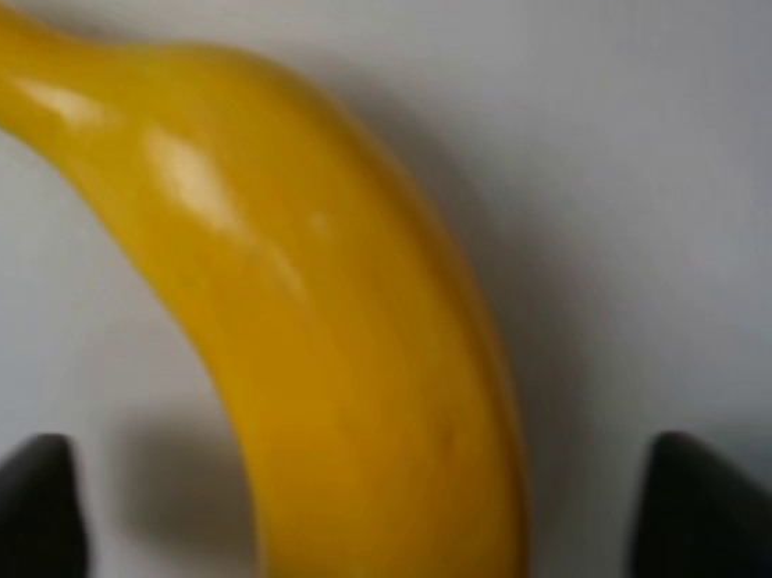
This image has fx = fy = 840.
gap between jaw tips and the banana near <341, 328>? The banana near <341, 328> sits 1.5 inches from the gripper's fingertips.
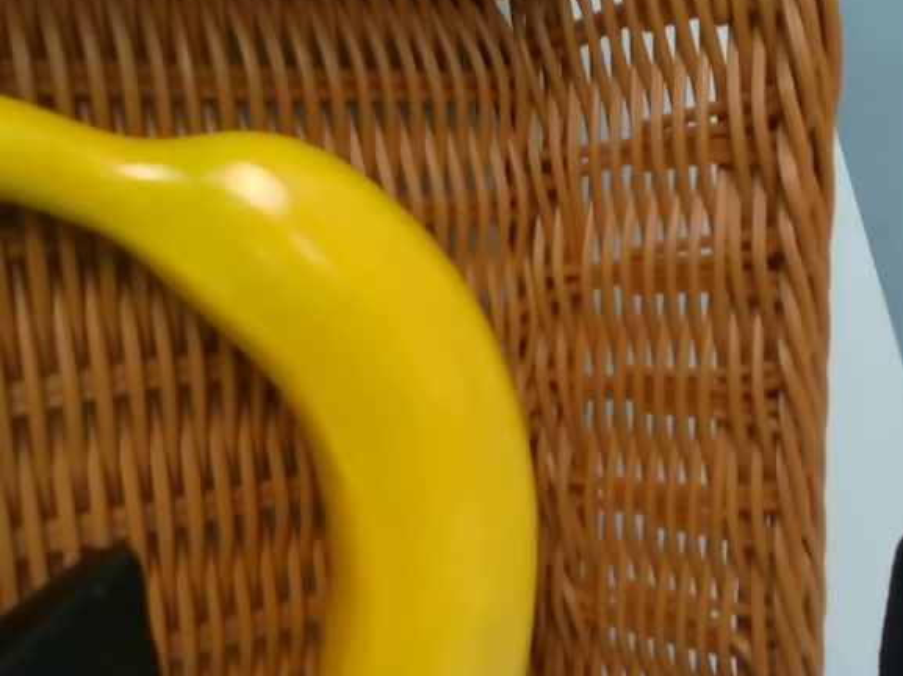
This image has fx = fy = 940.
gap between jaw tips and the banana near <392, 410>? The banana near <392, 410> sits 1.5 inches from the gripper's fingertips.
